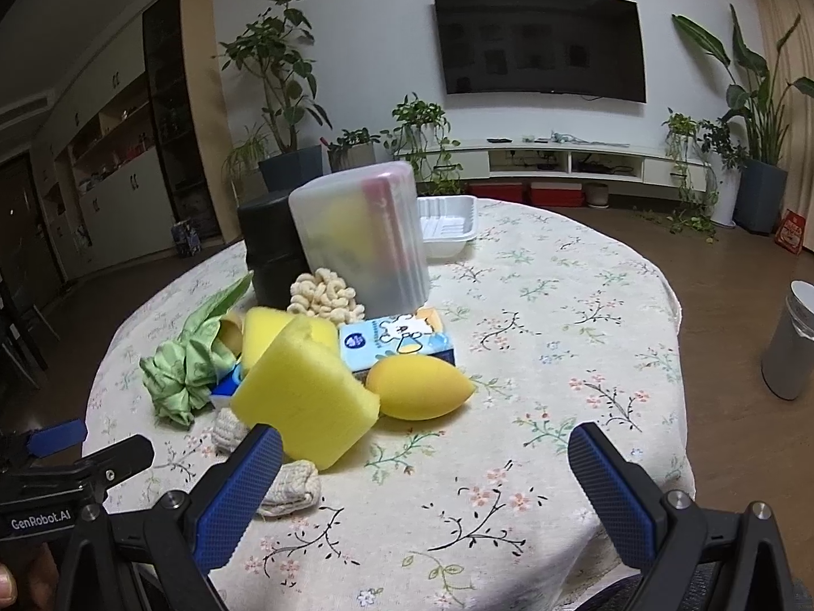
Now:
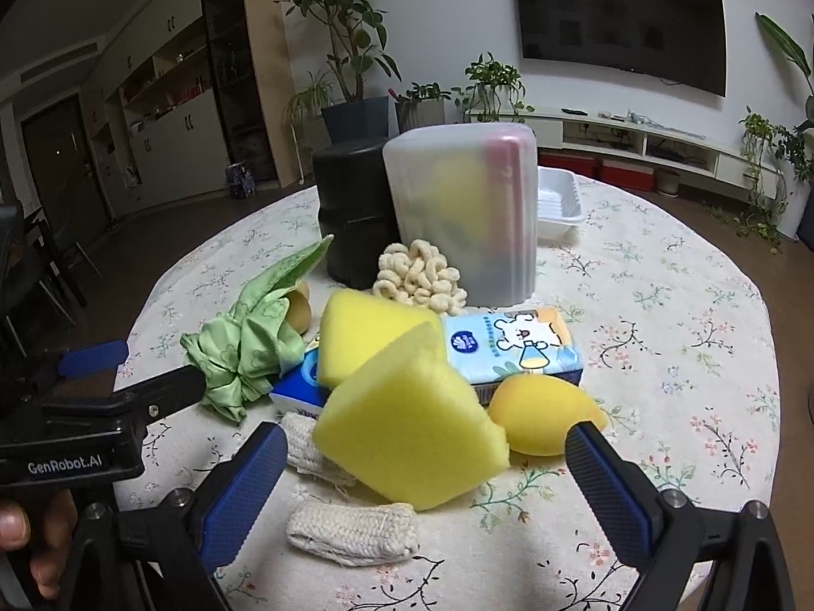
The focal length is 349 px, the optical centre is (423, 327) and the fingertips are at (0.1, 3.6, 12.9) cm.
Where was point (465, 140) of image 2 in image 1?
[350, 182]
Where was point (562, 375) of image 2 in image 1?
[434, 355]
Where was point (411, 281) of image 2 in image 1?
[317, 301]
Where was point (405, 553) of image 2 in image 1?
[306, 497]
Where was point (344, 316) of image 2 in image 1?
[255, 326]
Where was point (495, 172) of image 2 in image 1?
[373, 205]
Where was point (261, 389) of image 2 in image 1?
[204, 397]
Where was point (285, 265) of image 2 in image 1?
[217, 298]
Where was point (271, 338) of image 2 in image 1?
[207, 351]
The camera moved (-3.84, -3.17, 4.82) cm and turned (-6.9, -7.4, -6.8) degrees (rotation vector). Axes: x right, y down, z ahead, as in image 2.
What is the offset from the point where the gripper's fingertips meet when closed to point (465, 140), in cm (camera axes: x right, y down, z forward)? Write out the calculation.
Same point in image 1: (350, 182)
Lens distortion: too large to triangulate
Depth by eye ≈ 19.4 cm
Right of the camera ≈ 2.6 cm
Down from the camera ≈ -11.6 cm
From the fingertips = (right, down, depth) - fingertips = (2.6, -11.6, 19.4) - (0.1, 3.6, 12.9) = (2.5, -15.2, 6.5) cm
Between the fingers? no
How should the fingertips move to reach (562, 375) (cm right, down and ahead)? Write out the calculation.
Same point in image 1: (434, 355)
Lens distortion: too large to triangulate
Depth by eye ≈ 17.6 cm
Right of the camera ≈ 7.4 cm
Down from the camera ≈ 2.6 cm
From the fingertips = (right, down, depth) - fingertips = (7.4, 2.6, 17.6) - (0.1, 3.6, 12.9) = (7.3, -1.0, 4.7) cm
Between the fingers? no
